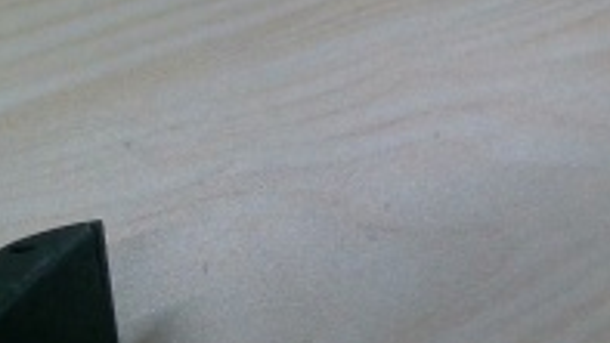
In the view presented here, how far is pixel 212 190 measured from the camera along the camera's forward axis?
113 millimetres

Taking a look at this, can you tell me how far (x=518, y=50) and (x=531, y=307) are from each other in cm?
4.9

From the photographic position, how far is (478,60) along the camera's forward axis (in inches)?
4.75

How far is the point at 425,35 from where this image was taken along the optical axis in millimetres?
125

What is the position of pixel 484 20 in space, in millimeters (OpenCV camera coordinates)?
(34, -28, 125)

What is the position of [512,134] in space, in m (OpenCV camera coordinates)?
(0.035, -0.006, 0.112)

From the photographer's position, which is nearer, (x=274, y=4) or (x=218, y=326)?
(x=218, y=326)

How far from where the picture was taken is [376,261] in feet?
0.339

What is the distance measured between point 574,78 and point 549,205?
2.6cm

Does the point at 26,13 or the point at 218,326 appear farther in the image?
the point at 26,13

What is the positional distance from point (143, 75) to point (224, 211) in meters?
0.033

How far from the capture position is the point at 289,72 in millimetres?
124

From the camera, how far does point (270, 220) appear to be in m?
0.109

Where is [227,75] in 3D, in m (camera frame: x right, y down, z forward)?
(-0.013, -0.017, 0.124)

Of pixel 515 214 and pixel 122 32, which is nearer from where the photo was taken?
pixel 515 214

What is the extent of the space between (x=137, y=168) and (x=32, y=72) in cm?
3.0

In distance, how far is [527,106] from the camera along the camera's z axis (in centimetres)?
11.4

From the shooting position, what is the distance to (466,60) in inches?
4.76

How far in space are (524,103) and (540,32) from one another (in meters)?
0.017

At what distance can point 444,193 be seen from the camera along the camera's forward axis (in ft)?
0.354
